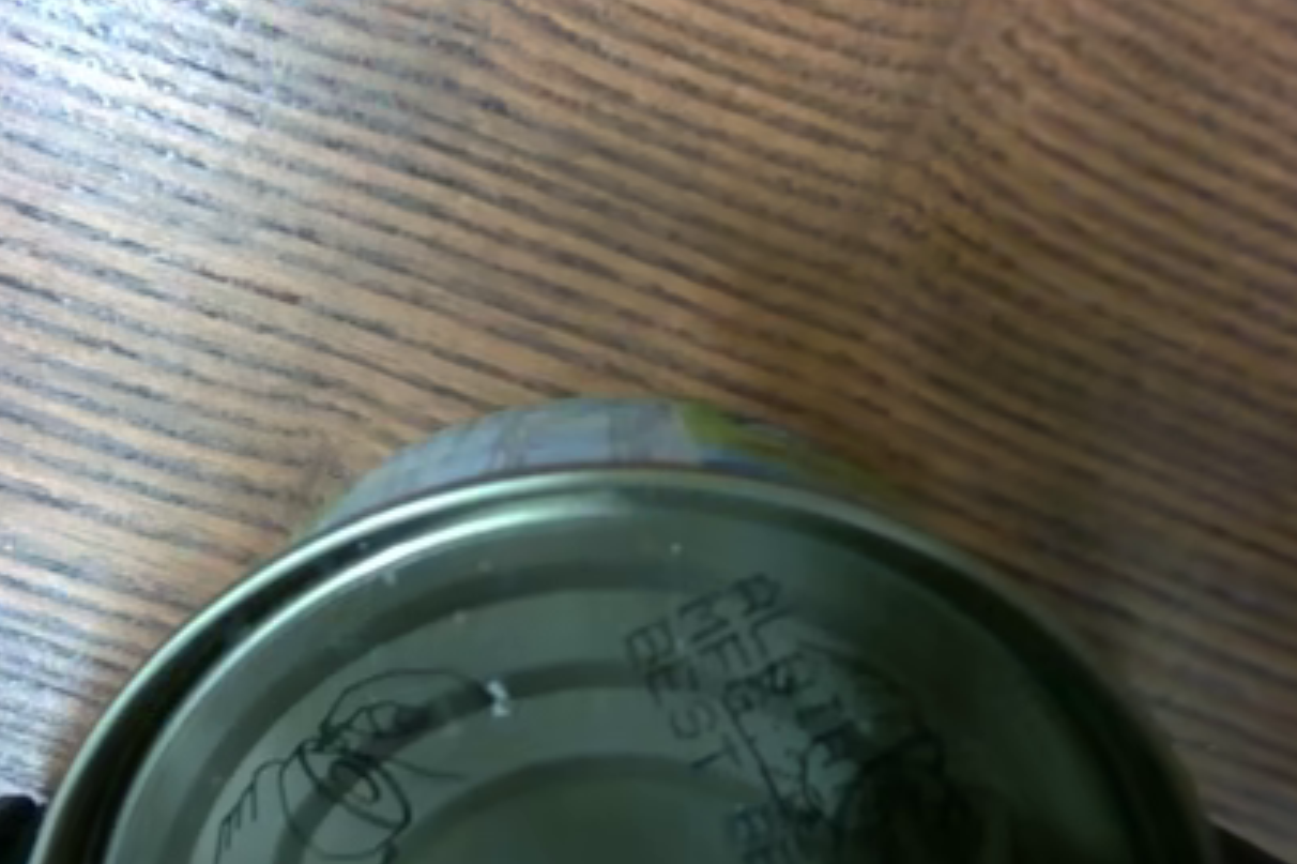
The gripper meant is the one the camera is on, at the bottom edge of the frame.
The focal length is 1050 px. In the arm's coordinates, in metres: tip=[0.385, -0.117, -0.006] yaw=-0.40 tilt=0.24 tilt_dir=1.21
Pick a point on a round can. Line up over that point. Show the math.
Round can: at (614, 701)
Going straight down, the gripper lands at: (572, 852)
Gap right in the picture ≈ 0.003 m
Gap up in the picture ≈ 0.024 m
Picture right, in the arm's axes = (cos(yaw), sin(yaw)) = (cos(-0.40), sin(-0.40)) = (0.921, -0.389)
Picture up, in the arm's axes = (-sin(yaw), cos(yaw)) = (0.389, 0.921)
Move = gap right * picture right + gap up * picture up = 0.003 * (0.921, -0.389) + 0.024 * (0.389, 0.921) = (0.012, 0.021) m
New position = tip + move = (0.385, -0.117) + (0.012, 0.021) = (0.397, -0.096) m
Distance to move = sqrt(0.012^2 + 0.021^2) = 0.024 m
Lined up to begin with (within 0.02 m)? 0.024 >= 0.02, so no
